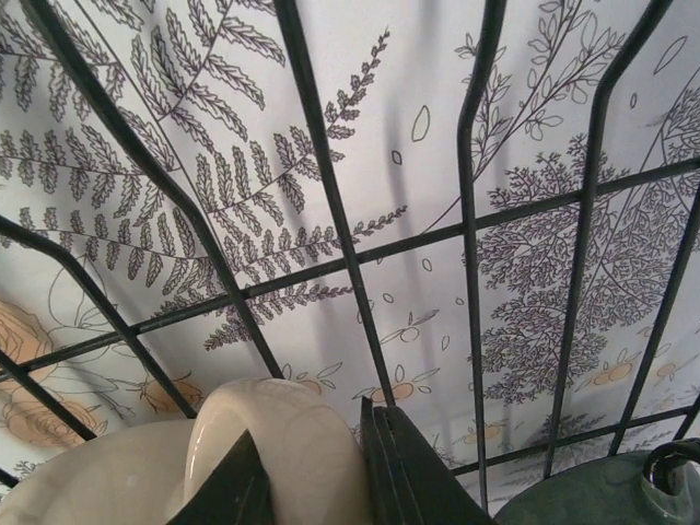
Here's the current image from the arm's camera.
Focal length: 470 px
the spot at x=439, y=164 distance from viewpoint (cm) = 11.7
distance from camera to the spot at x=469, y=266 (cm) = 13.9
camera range to the spot at x=616, y=237 (cm) = 14.9
